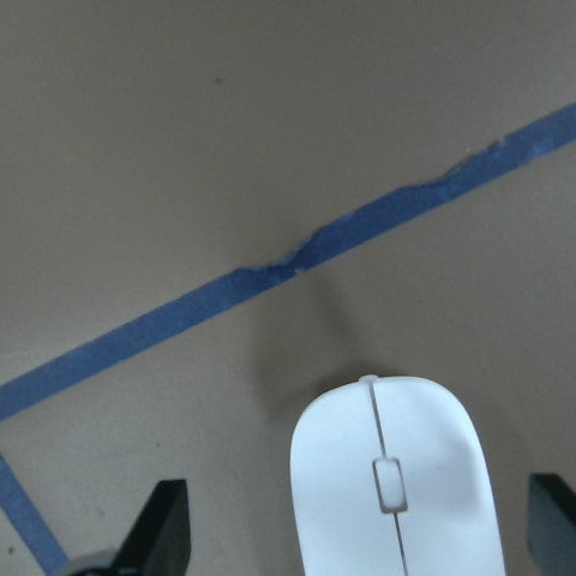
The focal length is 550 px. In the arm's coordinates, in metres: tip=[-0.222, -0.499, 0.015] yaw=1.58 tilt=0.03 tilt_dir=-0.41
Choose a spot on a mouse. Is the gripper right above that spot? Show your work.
Mouse: at (396, 491)
Where the gripper would land: (355, 492)
Gap right in the image ≈ 0.011 m
Gap up in the image ≈ 0.002 m
Image right, in the arm's axes = (cos(yaw), sin(yaw)) = (cos(1.58), sin(1.58)) = (-0.009, 1.000)
Image up, in the arm's axes = (-sin(yaw), cos(yaw)) = (-1.000, -0.009)
Move = gap right × image right + gap up × image up = 0.011 × (-0.009, 1.000) + 0.002 × (-1.000, -0.009) = (-0.002, 0.011) m
Target = tip + move = (-0.222, -0.499) + (-0.002, 0.011) = (-0.224, -0.488) m
Distance to move = √((-0.002)² + 0.011²) = 0.011 m
Lined up (within 0.02 m)? 0.011 < 0.02, so yes
